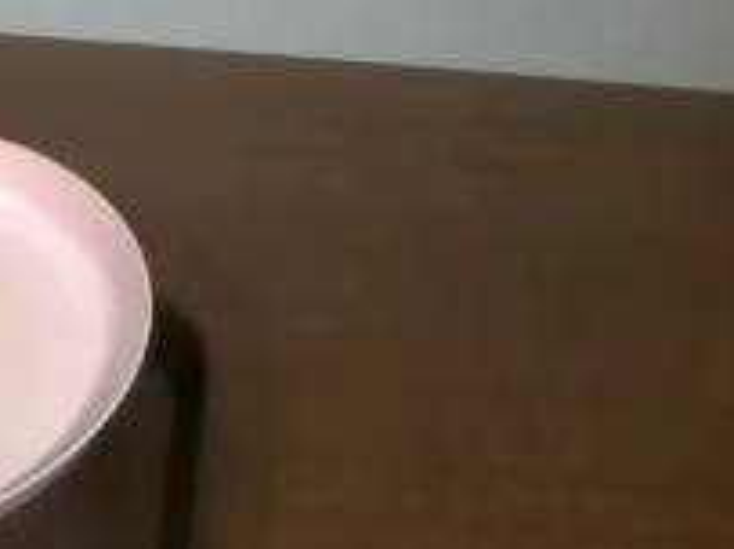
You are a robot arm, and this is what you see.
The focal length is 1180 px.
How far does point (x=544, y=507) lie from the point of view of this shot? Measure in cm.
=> 36.8 centimetres
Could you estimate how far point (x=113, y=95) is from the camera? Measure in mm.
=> 561 millimetres
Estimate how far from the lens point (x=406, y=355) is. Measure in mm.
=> 422 millimetres
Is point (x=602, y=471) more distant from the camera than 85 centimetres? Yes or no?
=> no
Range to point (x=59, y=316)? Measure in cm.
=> 37.3 centimetres
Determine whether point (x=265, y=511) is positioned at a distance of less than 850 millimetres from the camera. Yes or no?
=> yes
